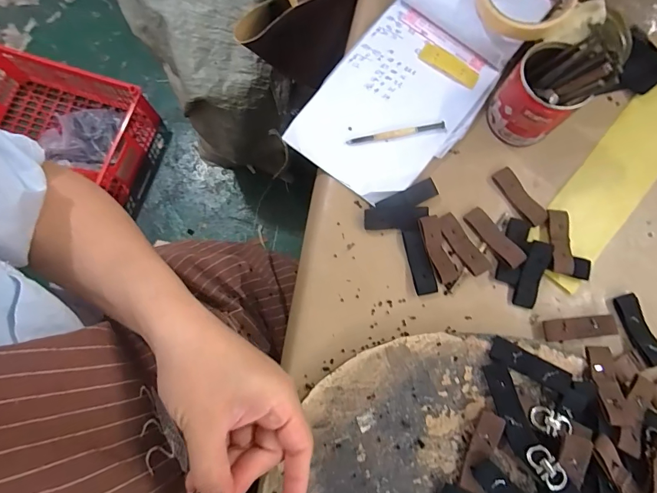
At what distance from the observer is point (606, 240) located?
358 millimetres

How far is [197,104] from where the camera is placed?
786 millimetres

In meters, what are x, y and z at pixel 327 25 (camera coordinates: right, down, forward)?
(-0.001, -0.342, 0.588)

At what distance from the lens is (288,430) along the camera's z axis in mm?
231

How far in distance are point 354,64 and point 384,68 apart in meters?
0.03

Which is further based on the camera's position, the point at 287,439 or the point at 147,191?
the point at 147,191

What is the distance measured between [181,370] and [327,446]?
152 millimetres

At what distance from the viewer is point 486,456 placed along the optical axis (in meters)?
0.30

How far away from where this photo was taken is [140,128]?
1123 millimetres

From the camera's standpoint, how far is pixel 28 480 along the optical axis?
175mm

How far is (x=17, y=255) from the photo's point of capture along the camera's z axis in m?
0.25

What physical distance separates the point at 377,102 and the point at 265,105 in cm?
47.1

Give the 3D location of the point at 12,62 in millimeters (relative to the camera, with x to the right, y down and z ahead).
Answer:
(-926, -538, 1111)

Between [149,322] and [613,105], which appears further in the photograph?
[613,105]

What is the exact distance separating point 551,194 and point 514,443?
231 mm

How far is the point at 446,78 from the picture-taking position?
0.38m

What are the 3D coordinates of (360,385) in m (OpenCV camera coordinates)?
(0.027, 0.117, 0.317)

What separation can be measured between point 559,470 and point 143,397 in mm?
307

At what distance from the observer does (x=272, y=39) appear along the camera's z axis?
1.961ft

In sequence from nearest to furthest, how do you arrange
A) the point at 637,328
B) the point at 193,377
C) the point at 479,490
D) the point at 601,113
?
the point at 193,377 → the point at 479,490 → the point at 637,328 → the point at 601,113

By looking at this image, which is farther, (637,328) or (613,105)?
(613,105)

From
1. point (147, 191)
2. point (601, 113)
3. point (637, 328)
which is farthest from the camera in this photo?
point (147, 191)

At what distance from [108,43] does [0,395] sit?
1.40m
